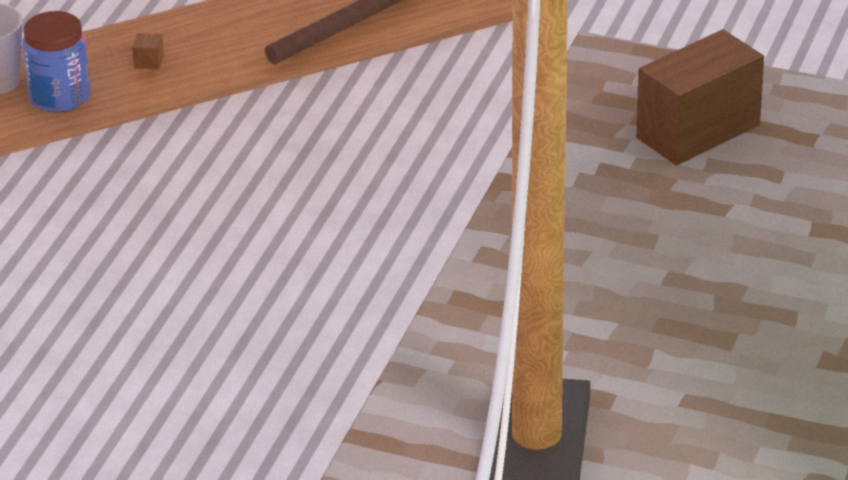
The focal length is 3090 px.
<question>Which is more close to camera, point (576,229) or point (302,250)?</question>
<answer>Point (576,229).</answer>
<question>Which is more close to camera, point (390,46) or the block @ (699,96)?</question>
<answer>The block @ (699,96).</answer>
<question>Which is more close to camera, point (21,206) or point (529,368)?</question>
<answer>Point (529,368).</answer>
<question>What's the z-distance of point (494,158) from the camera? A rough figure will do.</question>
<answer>12 feet.</answer>
